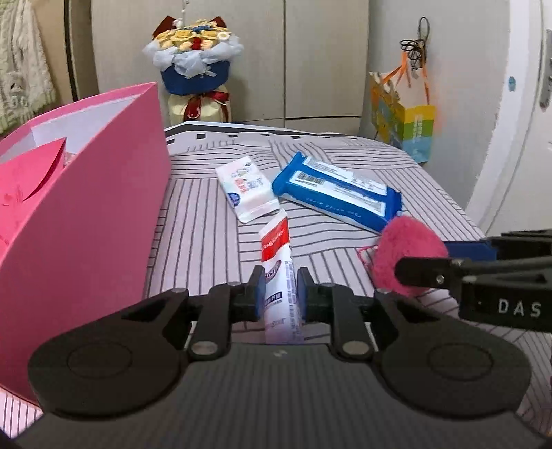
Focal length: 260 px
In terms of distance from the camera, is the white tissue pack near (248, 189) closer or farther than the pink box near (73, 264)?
farther
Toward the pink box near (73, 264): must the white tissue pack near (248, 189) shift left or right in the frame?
left
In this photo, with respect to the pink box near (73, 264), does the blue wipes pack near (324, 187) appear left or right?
right
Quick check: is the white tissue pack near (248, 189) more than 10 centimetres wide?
no
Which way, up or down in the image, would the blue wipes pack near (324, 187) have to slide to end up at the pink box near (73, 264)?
down
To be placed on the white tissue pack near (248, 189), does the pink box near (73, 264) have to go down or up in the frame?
up
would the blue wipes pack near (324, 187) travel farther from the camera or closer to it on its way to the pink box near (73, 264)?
closer
